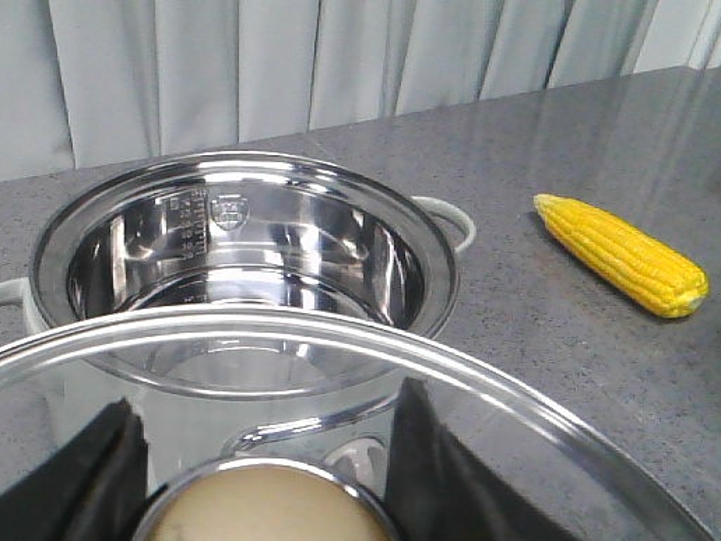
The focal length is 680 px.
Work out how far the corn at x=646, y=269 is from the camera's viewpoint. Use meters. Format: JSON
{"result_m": 0.561}

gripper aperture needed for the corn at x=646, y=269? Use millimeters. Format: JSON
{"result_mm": 48}

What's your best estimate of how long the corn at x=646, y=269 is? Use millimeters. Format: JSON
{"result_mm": 184}

